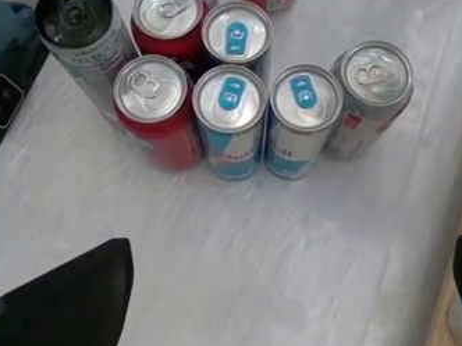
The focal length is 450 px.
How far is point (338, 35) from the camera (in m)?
0.478
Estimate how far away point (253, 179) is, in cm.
44.3
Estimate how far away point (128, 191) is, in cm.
44.1
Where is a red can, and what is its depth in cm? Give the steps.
Location: (152, 99)
Endpoints: (120, 121), (191, 107)
Size in pixels = sqrt((191 - 120)^2 + (121 - 107)^2) = 72 px
True size ≈ 5.4 cm
Distance from the camera = focal length * true size / size in pixels = 450 * 5.4 / 72 = 33.8 cm
